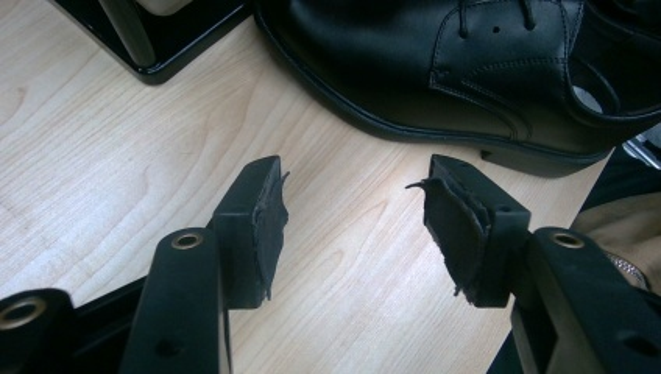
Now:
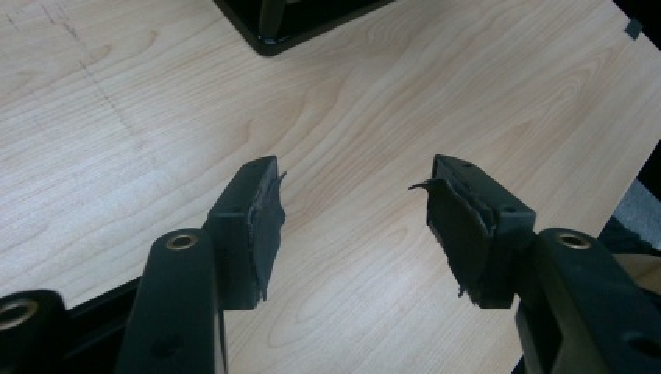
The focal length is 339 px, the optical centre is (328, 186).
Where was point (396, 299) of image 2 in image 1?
[336, 333]
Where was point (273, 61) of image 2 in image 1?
[165, 89]
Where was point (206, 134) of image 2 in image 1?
[99, 196]
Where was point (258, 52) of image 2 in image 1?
[145, 82]
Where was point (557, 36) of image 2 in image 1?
out of view
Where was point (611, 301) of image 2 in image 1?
on the gripper
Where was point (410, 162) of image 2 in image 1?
[341, 171]
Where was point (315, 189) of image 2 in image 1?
hidden
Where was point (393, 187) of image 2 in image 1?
[323, 206]
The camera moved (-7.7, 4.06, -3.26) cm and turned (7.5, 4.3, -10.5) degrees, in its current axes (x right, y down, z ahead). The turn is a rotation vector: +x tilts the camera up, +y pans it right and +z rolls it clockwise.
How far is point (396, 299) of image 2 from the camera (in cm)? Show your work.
In image 1: (336, 333)
Lens distortion: small
With the camera's turn undone = (336, 333) rotated by (-7.5, -4.3, 10.5) degrees = (277, 386)
Shift in x = 277 - 396 = -119 px
Pixels from centre = 277 - 328 = -51 px
Depth = (focal length * move right - pixels from centre * move ahead) / shift = (339 * (-7.7) - (-51) * (-3.26)) / (-119) = (-2610.3 - 166.26) / (-119) = -2776.56 / (-119) = 23.3 cm
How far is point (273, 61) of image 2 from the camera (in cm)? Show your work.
In image 1: (165, 89)
Lens distortion: small
With the camera's turn undone = (165, 89) rotated by (-7.5, -4.3, 10.5) degrees = (156, 103)
Shift in x = 156 - 273 = -117 px
Pixels from centre = 156 - 328 = -172 px
Depth = (focal length * move right - pixels from centre * move ahead) / shift = (339 * (-7.7) - (-172) * (-3.26)) / (-117) = (-2610.3 - 560.72) / (-117) = -3171.02 / (-117) = 27.1 cm
